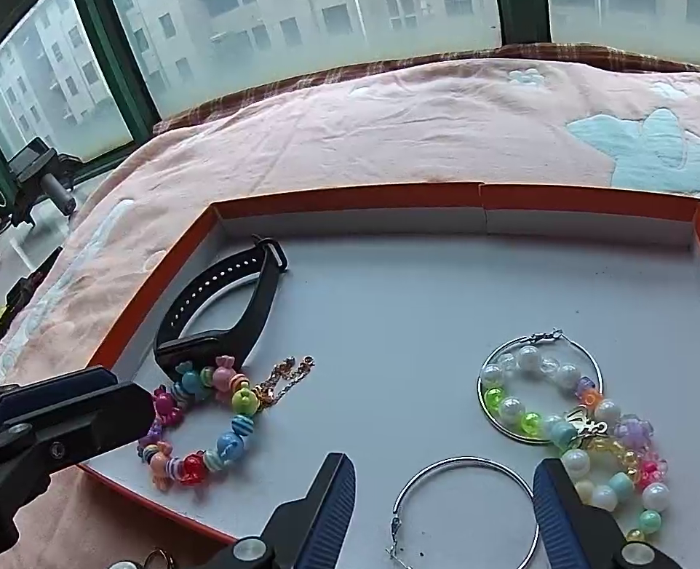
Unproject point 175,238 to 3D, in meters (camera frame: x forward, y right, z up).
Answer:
(0.356, -0.147, 0.041)

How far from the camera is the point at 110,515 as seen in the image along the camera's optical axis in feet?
0.57

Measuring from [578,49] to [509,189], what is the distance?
323 millimetres

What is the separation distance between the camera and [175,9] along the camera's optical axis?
1.804ft

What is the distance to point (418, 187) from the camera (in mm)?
237

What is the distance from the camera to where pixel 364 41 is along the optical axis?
1.729 feet

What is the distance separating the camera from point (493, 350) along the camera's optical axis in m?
0.17

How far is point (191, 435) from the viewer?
0.19m

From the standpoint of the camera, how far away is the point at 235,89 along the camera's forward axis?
0.63m

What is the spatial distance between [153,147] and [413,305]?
527 mm

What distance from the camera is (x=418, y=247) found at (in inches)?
9.46

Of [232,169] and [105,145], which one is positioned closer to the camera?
[232,169]

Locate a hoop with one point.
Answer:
(466, 524)

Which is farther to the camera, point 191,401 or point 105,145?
point 105,145

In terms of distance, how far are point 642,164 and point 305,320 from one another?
24.3 cm

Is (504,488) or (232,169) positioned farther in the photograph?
(232,169)

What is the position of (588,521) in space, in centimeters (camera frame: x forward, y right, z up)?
(7.4, 4.8, -4.9)

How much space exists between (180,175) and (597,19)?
1.645 feet
